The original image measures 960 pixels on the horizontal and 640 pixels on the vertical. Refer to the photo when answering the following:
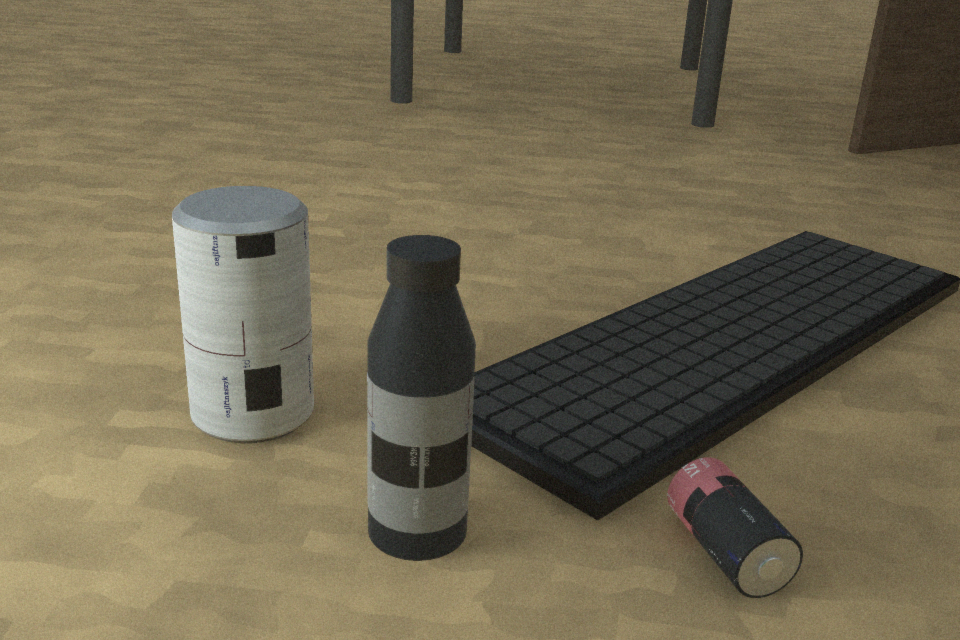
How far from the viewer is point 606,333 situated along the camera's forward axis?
0.614 meters

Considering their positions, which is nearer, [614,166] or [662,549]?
[662,549]

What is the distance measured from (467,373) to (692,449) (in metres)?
0.162

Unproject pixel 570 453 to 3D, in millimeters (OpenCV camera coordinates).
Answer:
(45, 66, 487)

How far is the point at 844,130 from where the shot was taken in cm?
121.5

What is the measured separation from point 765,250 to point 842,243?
0.068 metres

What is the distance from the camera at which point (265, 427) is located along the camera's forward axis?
1.663 ft

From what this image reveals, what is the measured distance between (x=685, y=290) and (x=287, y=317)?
0.309 metres

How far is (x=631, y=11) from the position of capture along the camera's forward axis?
2.142 meters

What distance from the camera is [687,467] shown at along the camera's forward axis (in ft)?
1.496

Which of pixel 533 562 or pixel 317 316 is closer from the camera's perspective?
pixel 533 562

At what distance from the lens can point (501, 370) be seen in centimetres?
56.3

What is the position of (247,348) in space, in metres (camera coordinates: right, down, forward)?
(-0.115, 0.014, 0.485)

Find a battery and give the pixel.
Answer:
[735, 528]

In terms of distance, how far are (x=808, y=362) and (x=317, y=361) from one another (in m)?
0.300

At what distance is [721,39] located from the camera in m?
1.151

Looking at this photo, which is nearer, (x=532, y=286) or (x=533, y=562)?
(x=533, y=562)

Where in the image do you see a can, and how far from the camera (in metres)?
[245,311], 0.477 metres

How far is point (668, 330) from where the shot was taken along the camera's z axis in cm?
62.4
